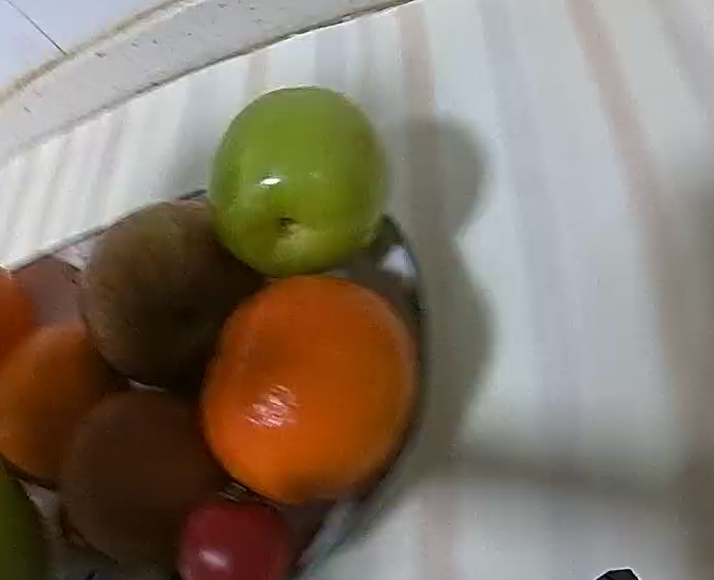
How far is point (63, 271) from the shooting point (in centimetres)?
27.3

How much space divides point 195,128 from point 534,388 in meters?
0.220

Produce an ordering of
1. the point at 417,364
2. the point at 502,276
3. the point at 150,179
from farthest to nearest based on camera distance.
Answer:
the point at 150,179, the point at 502,276, the point at 417,364

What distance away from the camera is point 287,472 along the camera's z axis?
5.96 inches

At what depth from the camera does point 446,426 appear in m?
0.196

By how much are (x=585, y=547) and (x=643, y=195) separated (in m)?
0.123

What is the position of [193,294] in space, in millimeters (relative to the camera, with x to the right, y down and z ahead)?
(-49, 0, 188)

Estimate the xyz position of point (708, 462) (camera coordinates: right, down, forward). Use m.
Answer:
(0.104, 0.047, 0.161)

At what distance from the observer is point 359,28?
307mm

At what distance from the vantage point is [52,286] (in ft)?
0.899

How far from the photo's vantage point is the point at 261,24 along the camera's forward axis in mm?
319

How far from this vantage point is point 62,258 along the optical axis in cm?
27.3

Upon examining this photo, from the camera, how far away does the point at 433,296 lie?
0.220 m

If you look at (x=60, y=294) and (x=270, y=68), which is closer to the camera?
(x=60, y=294)

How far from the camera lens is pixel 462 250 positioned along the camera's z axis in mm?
224

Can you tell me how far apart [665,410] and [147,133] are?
29.0 centimetres

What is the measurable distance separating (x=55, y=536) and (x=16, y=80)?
0.293 meters

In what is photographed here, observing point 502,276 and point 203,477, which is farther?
point 502,276

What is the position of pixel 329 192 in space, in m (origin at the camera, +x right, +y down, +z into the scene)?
(-0.007, -0.026, 0.167)

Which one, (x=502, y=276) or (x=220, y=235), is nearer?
(x=220, y=235)

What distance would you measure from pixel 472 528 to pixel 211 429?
83 millimetres

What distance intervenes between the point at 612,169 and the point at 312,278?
124 millimetres

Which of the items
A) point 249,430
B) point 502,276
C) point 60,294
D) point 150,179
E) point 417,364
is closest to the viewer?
point 249,430
